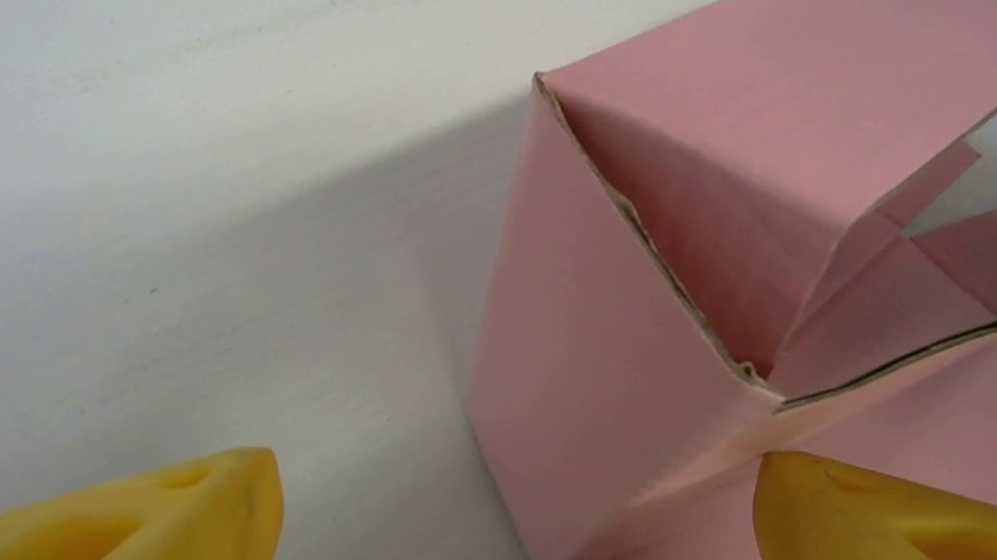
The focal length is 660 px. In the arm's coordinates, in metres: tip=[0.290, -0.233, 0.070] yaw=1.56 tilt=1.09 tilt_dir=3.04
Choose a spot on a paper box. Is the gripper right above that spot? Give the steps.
Paper box: pixel (714, 292)
Spot straight below the gripper: (475, 555)
Gap right in the picture: about 0.017 m
Gap up in the picture: about 0.013 m
Picture right, in the arm's axes = (cos(yaw), sin(yaw)) = (cos(1.56), sin(1.56)) = (0.011, 1.000)
Picture up, in the arm's axes = (-sin(yaw), cos(yaw)) = (-1.000, 0.011)
Move = gap right * picture right + gap up * picture up = 0.017 * (0.011, 1.000) + 0.013 * (-1.000, 0.011) = (-0.013, 0.017) m
New position = tip + move = (0.290, -0.233) + (-0.013, 0.017) = (0.277, -0.216) m
Distance to move = sqrt((-0.013)^2 + 0.017^2) = 0.021 m
Lined up (within 0.02 m)? 0.021 >= 0.02, so no
